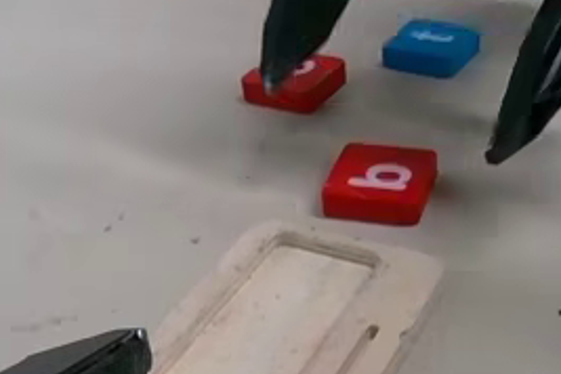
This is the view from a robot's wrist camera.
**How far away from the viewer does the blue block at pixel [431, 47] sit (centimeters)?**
31.8 cm.

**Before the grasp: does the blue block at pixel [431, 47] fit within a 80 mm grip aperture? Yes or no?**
Yes.

